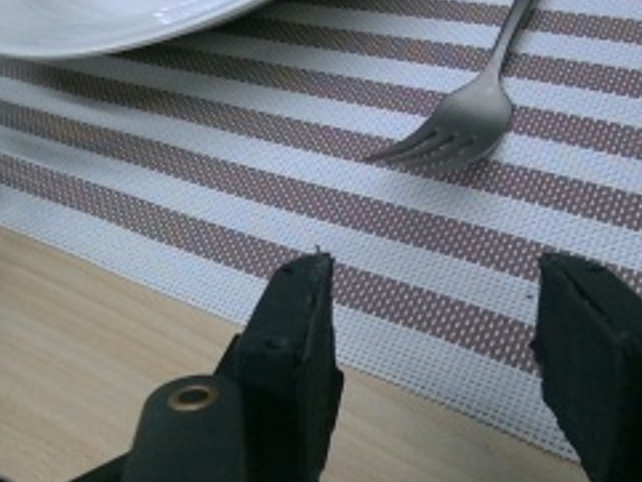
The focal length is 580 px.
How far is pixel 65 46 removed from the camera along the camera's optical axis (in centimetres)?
19.1

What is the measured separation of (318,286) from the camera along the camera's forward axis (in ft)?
0.29

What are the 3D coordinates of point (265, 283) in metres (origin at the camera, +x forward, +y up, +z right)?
(0.164, -0.012, -0.015)

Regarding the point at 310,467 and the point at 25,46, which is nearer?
the point at 310,467

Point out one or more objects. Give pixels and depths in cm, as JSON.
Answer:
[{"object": "fork", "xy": [472, 110], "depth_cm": 17.2}]

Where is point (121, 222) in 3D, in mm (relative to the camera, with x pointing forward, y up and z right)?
(194, 6, -63)

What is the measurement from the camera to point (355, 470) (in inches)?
5.05

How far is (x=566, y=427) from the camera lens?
0.09 metres

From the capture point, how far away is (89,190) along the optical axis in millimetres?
207

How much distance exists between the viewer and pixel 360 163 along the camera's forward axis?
17.7 centimetres

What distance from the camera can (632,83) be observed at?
16.4cm

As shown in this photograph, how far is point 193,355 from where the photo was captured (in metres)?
0.16

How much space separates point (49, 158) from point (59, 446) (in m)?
0.11

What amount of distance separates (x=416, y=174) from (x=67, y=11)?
164 millimetres

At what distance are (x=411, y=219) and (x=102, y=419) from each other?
97 millimetres

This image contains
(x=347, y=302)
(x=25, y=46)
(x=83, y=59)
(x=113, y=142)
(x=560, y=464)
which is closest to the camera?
(x=560, y=464)

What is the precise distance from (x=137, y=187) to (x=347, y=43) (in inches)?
3.51

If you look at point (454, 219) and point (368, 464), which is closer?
point (368, 464)
